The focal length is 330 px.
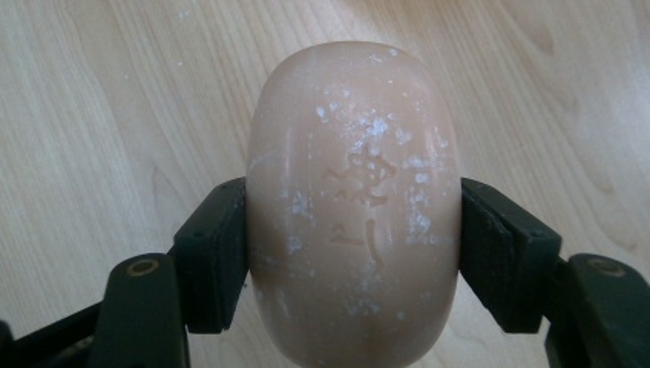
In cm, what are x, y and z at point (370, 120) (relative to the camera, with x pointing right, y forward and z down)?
(1.1, 7.6, -1.5)

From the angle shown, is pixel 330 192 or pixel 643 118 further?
pixel 643 118

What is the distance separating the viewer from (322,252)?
77mm

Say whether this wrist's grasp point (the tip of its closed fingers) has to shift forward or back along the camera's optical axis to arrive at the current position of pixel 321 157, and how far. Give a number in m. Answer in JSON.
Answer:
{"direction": "back", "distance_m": 0.036}

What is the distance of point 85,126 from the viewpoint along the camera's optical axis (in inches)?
7.00

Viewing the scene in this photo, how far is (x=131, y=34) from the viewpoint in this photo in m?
0.178

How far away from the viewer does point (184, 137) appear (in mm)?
178

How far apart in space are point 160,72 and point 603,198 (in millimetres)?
250

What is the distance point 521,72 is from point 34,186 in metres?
0.271

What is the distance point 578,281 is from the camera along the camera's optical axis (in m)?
0.062

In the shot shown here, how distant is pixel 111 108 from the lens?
178 millimetres

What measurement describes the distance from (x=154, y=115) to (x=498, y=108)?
7.35 inches

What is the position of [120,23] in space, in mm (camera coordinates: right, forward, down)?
(-110, 178, -87)

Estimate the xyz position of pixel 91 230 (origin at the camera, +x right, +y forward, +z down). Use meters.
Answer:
(-0.125, 0.177, 0.025)

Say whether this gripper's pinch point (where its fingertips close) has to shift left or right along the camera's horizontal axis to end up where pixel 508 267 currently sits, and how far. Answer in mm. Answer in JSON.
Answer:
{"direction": "right", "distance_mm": 31}

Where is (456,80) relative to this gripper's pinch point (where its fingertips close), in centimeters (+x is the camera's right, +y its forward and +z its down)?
(6.3, 6.8, -6.5)

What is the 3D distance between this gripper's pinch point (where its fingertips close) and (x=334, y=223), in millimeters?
37

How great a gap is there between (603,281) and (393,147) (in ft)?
0.155

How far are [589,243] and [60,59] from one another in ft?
0.997

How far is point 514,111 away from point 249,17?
0.502 ft

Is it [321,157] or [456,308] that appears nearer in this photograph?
[321,157]

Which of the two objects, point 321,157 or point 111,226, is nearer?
point 321,157

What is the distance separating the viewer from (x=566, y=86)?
0.594ft

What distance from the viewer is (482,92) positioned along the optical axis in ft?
0.592

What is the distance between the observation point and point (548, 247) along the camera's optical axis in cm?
6.8
